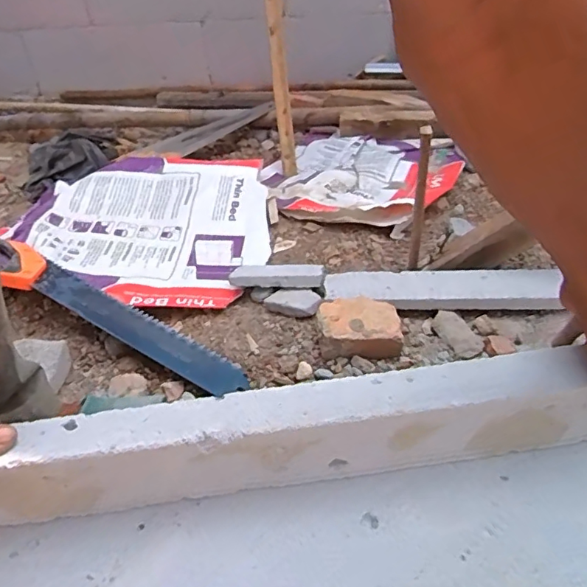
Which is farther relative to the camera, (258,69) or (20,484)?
(258,69)

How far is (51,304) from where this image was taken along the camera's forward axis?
2.725ft

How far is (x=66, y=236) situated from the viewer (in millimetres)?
926

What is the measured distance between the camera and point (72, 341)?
2.500ft

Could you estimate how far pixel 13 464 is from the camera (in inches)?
15.50

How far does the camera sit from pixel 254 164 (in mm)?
1056

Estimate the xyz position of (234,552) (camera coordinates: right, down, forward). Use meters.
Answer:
(-0.048, 0.210, 0.414)

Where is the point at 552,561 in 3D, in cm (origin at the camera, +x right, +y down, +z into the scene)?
(20.4, 21.1, 40.4)

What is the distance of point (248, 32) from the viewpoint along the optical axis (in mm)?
1411

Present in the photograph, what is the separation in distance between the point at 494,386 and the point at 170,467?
279 mm

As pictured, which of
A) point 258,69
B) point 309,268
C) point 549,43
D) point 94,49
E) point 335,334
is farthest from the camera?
point 94,49

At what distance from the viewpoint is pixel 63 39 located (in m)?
1.607

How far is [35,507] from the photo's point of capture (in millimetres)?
419

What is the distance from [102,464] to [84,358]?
0.372 meters

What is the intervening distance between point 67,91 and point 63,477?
1607mm

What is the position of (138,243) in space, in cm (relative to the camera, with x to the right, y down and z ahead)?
(-28.2, -9.0, 93.0)

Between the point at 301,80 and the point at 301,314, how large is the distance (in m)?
0.997

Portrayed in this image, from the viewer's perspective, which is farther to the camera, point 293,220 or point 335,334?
point 293,220

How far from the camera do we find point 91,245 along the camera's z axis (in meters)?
0.923

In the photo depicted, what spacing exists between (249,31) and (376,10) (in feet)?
1.135

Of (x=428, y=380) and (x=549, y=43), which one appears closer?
(x=549, y=43)

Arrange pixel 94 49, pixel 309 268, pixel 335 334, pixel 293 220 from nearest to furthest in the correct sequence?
pixel 335 334 < pixel 309 268 < pixel 293 220 < pixel 94 49

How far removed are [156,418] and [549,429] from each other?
34.4cm
